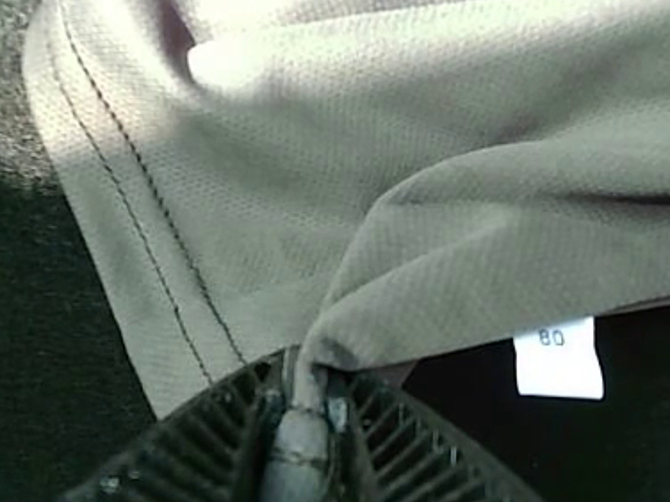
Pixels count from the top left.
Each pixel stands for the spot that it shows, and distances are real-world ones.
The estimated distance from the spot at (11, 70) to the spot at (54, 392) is 81 mm.
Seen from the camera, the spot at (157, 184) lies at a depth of 165 mm.
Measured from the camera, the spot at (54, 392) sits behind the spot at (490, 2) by 68 mm.
